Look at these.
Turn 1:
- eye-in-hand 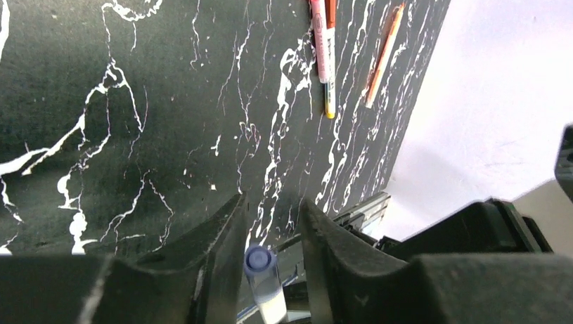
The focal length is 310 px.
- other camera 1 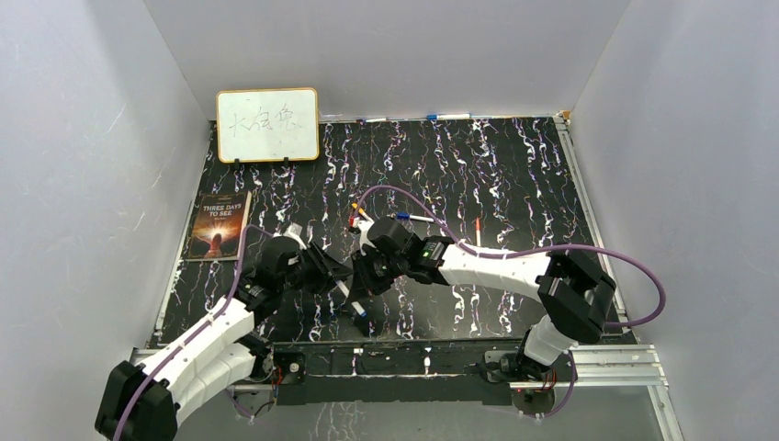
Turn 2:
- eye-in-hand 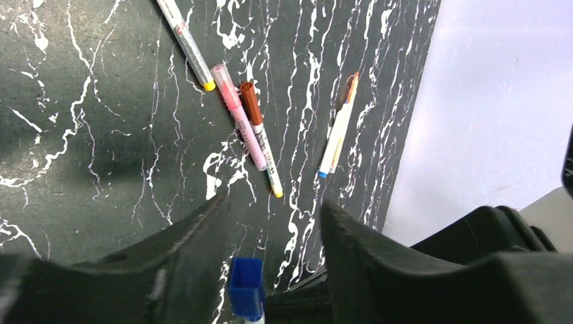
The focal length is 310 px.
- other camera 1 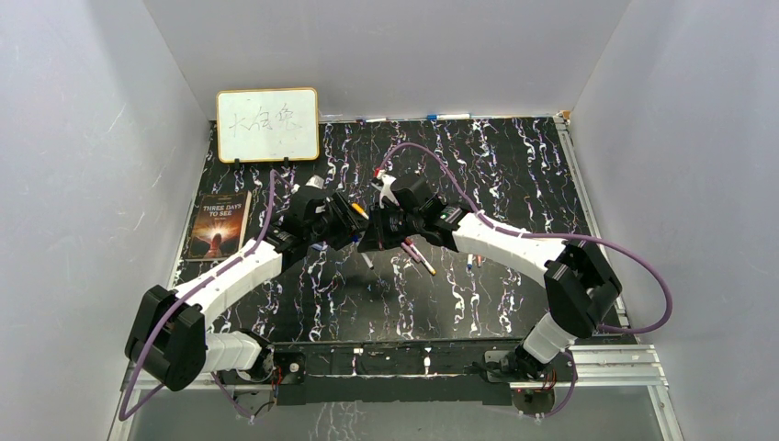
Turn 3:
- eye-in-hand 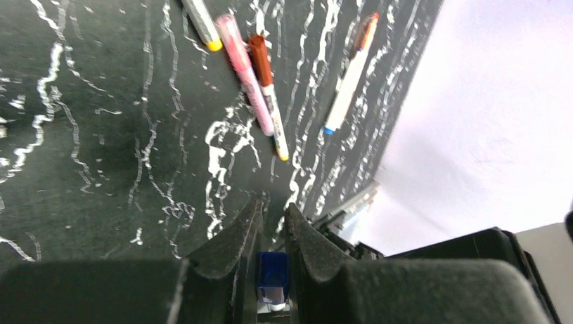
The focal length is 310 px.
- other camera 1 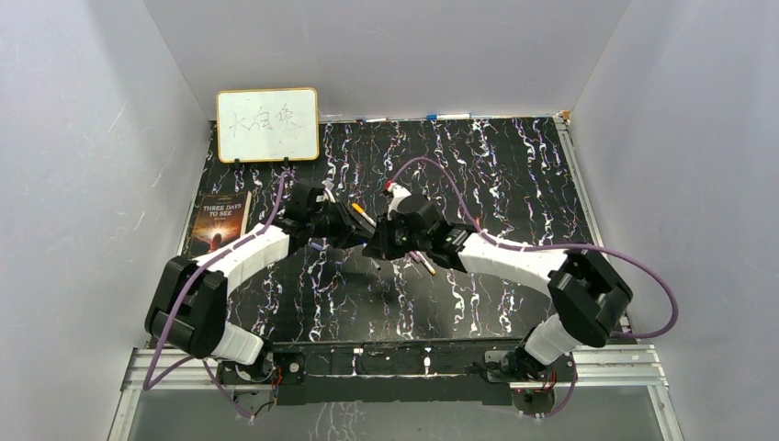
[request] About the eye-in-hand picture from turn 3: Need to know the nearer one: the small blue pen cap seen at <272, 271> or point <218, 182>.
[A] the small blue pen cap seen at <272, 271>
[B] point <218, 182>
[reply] A
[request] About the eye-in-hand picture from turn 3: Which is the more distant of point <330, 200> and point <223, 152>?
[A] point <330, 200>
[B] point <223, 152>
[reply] A
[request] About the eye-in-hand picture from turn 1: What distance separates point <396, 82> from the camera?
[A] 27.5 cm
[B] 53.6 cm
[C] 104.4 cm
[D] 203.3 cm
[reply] B
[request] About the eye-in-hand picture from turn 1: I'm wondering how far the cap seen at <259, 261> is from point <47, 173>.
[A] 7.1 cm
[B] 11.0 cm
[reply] B
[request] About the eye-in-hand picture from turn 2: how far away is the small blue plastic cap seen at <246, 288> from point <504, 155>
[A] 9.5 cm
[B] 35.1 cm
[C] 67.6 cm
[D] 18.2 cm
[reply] C
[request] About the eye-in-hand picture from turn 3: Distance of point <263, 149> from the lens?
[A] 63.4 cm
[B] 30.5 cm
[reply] B
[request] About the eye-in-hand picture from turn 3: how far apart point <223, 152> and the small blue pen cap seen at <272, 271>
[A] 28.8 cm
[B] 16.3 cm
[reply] B
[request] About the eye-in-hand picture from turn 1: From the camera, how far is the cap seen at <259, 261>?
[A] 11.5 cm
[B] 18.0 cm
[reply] A
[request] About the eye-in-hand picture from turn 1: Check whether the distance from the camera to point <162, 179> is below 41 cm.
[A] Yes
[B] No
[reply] A
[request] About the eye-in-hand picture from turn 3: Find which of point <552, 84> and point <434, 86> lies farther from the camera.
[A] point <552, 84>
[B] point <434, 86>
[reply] B
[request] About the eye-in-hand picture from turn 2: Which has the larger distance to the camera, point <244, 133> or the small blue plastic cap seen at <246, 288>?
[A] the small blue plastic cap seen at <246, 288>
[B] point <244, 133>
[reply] B
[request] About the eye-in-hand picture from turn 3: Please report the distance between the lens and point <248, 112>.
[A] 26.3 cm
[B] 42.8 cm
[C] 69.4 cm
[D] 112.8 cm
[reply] A
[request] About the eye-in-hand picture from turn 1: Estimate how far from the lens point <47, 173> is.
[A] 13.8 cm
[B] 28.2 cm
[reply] A
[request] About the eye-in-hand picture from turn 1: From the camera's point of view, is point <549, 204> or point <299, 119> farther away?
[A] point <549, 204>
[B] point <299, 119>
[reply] B
